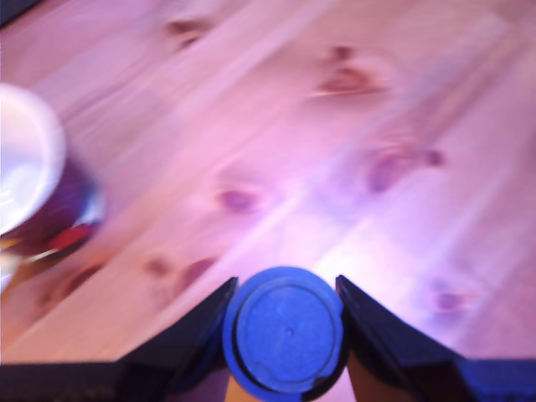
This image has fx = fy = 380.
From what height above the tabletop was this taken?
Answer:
It's 0.248 m up.
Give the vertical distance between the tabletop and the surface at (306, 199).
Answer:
Its height is 0.000 m.
